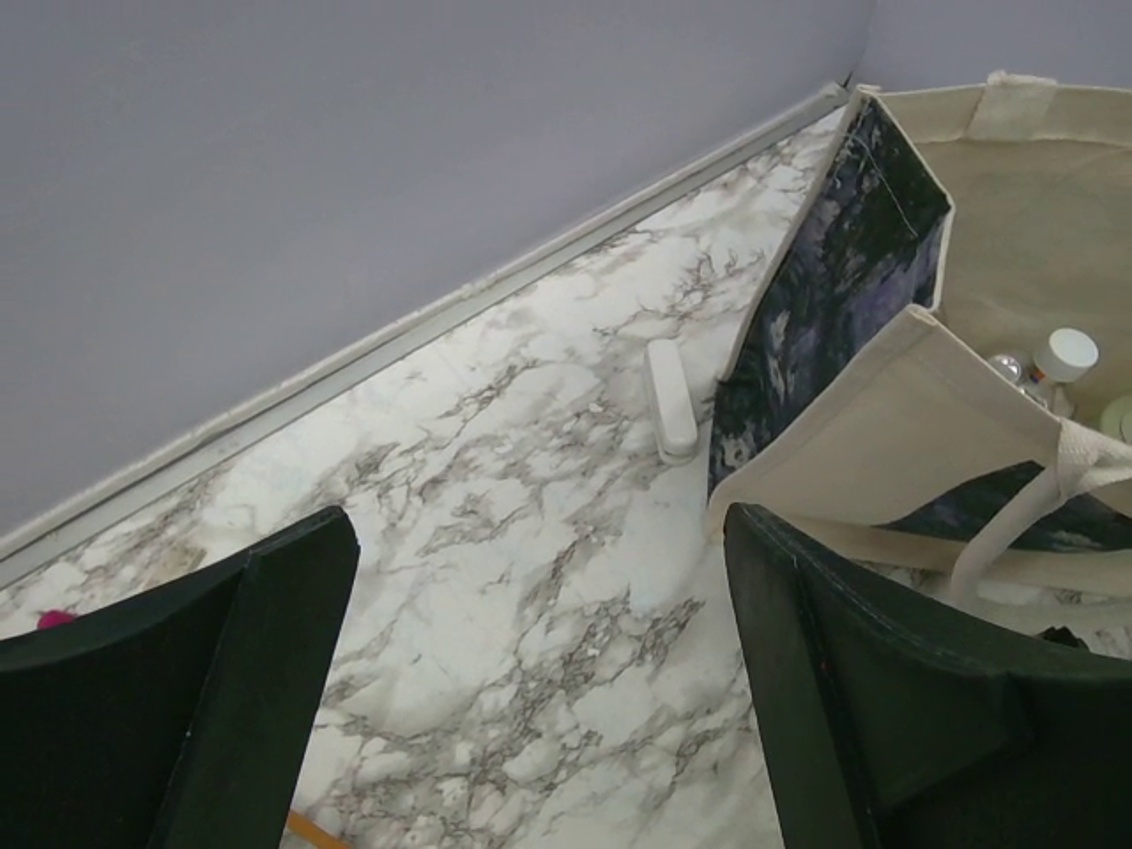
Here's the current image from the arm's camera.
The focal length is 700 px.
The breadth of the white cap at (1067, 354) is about 3.7 cm.
